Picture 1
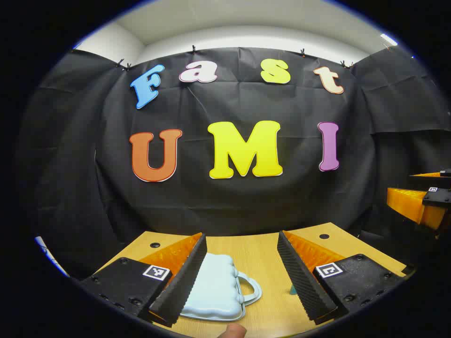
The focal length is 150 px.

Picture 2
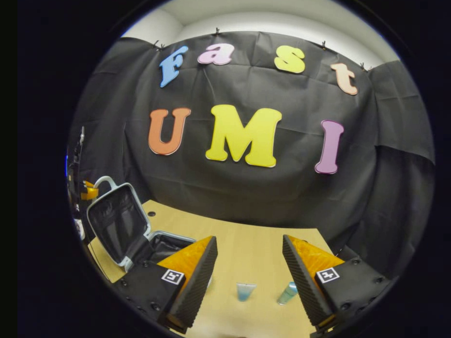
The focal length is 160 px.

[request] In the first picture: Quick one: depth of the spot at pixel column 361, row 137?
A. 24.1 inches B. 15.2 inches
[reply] A
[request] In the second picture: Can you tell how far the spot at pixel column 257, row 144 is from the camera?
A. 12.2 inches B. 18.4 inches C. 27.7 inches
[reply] C
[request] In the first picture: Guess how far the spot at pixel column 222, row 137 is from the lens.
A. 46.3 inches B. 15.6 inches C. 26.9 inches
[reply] C
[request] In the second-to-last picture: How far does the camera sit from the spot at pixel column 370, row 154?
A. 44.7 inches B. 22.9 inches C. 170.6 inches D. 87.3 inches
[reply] B
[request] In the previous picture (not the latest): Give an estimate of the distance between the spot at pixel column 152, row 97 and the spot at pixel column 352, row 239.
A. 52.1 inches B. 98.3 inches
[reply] A
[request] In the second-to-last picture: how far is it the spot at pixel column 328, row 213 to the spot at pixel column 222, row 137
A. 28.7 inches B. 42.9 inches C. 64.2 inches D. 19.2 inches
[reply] A
